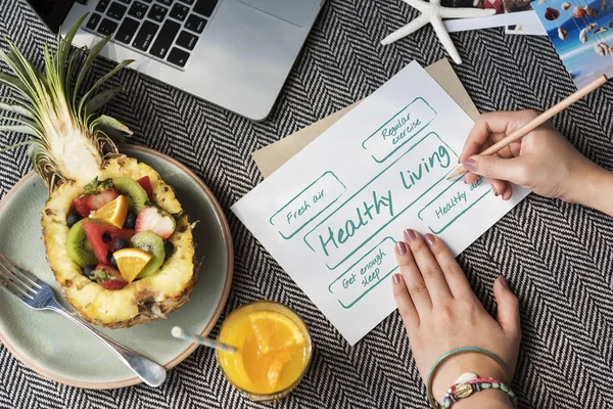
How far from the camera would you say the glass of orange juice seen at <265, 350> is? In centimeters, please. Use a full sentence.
The glass of orange juice seen at <265, 350> sits 86.6 centimeters from the camera.
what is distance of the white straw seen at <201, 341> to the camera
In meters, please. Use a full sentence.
In camera coordinates, the white straw seen at <201, 341> has a depth of 0.822 meters.
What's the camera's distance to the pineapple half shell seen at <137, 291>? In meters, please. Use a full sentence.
The pineapple half shell seen at <137, 291> is at a depth of 0.815 meters.
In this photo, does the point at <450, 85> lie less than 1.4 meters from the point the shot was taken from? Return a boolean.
true
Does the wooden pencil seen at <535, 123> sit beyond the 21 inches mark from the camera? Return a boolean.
true
